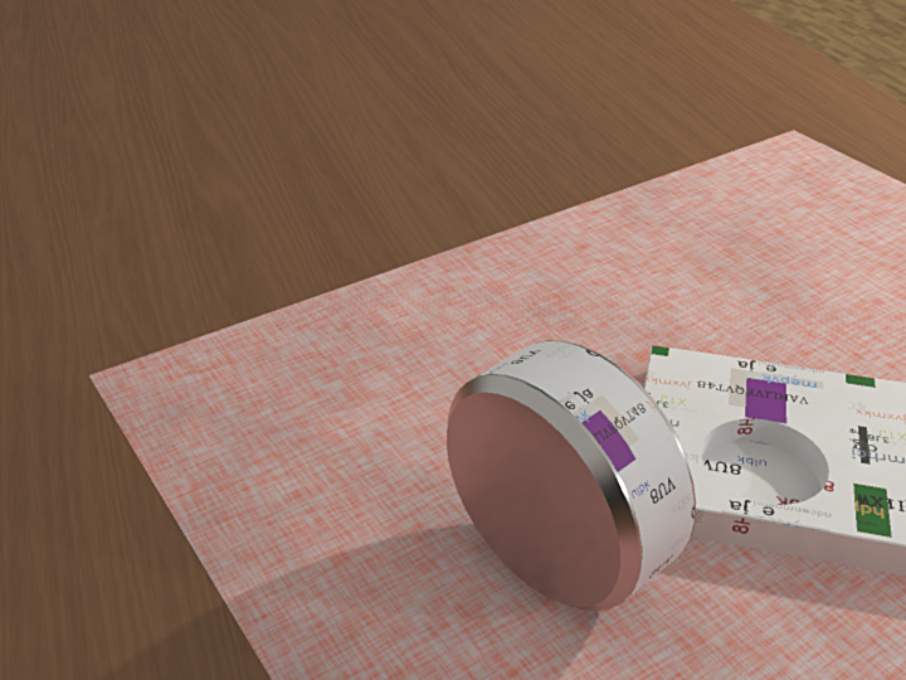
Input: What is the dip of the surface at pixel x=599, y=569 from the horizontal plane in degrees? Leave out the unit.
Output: 90
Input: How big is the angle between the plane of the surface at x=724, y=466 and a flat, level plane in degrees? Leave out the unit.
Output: 0
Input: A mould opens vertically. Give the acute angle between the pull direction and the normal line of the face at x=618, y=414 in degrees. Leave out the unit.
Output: 24
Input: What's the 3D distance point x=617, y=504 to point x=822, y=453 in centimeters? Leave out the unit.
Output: 13
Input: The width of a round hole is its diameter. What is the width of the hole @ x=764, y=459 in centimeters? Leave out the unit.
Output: 5
